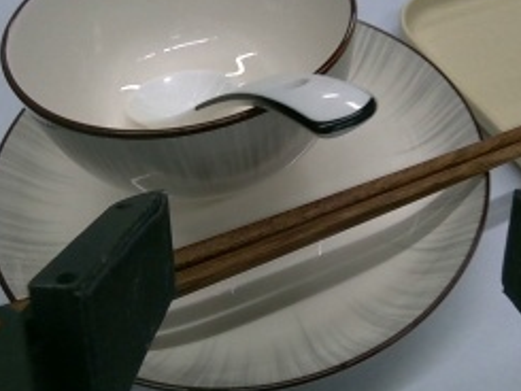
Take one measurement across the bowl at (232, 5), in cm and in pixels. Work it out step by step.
Physical size ≈ 10.2 cm
Edge pixels: (3, 65), (345, 65)
Size in pixels = 345 - 3 = 342 px
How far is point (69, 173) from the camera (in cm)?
18.8
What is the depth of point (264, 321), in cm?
15.6
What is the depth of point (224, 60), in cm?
20.1
